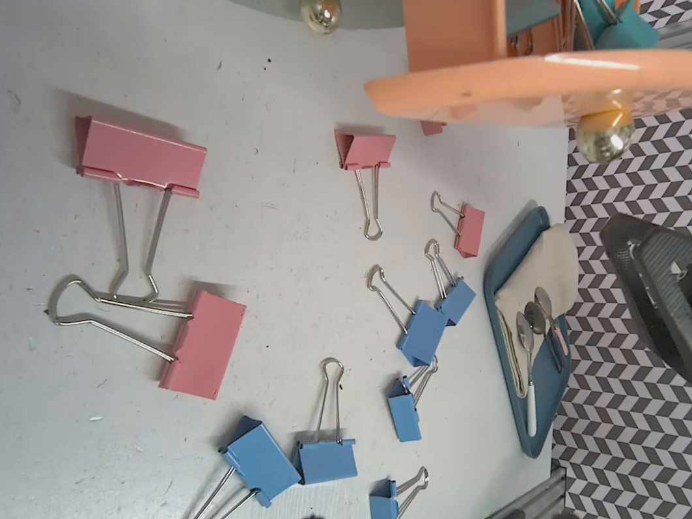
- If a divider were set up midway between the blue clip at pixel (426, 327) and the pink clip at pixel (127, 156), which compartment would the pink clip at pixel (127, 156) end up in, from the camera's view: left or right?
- Left
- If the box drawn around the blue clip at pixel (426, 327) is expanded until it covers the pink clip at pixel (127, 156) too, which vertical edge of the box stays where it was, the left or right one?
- Right
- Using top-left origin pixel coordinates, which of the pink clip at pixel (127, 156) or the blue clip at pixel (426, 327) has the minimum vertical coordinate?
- The pink clip
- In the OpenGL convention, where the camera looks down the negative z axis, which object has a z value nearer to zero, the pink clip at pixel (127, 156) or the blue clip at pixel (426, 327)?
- The pink clip
